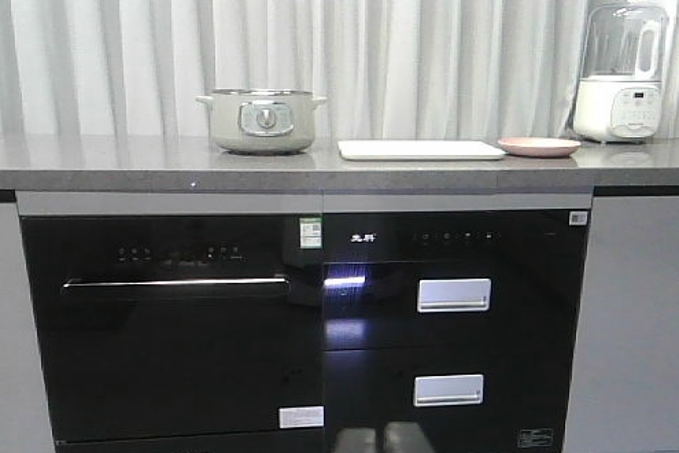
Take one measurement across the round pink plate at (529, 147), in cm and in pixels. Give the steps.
Real size ≈ 17.9 cm
Endpoints: (499, 147), (578, 147)
Size in the image = 578 − 499 = 79 px
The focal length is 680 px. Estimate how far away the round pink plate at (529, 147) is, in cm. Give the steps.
Distance = focal length × real size / size in the image = 680 × 17.9 / 79 = 154.1 cm
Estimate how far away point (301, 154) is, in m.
1.583
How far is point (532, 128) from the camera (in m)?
2.033
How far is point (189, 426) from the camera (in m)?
1.531
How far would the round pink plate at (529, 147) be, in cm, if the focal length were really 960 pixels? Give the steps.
Distance = focal length × real size / size in the image = 960 × 17.9 / 79 = 217.5 cm
